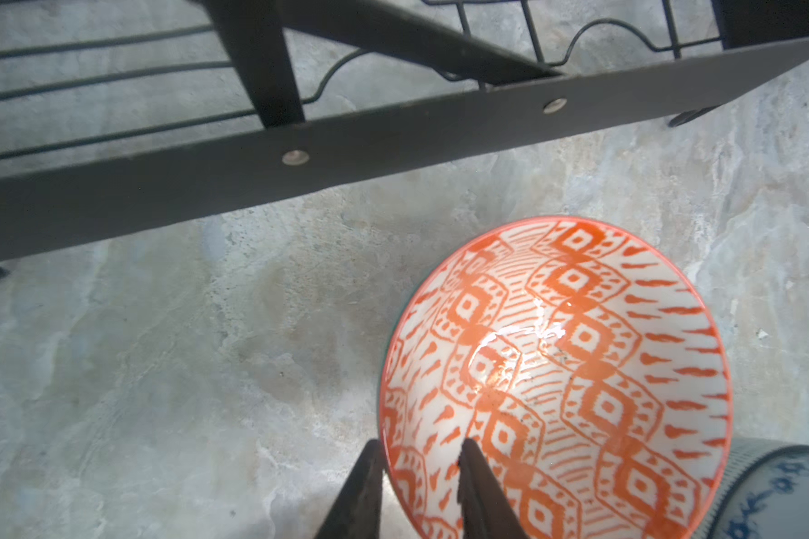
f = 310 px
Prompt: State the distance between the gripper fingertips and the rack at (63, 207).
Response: About 12 cm.

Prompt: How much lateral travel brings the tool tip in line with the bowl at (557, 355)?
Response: Right 6 cm.

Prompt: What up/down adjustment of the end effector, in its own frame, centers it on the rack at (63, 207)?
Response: Up 7 cm.

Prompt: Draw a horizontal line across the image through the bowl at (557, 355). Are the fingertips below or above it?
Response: Below.

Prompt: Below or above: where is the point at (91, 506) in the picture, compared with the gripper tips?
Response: Below.

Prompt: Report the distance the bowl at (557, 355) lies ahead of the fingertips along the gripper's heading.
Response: About 5 cm.

